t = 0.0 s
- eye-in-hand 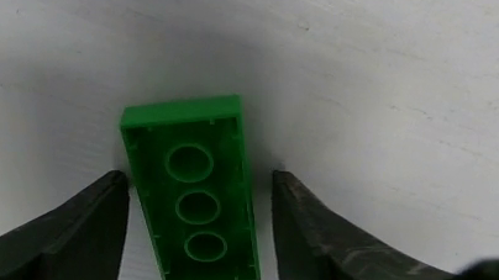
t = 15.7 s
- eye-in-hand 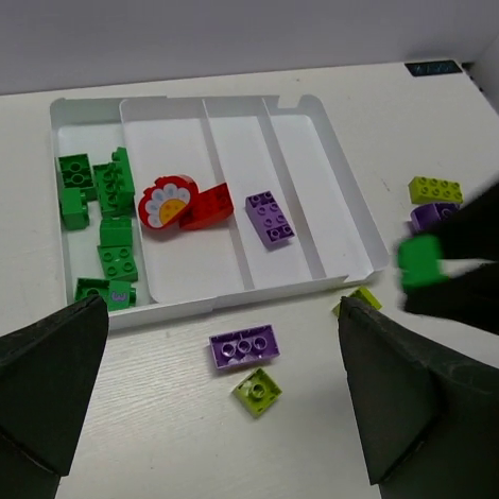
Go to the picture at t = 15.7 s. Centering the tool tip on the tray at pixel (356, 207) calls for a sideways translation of 150 millimetres to the right.
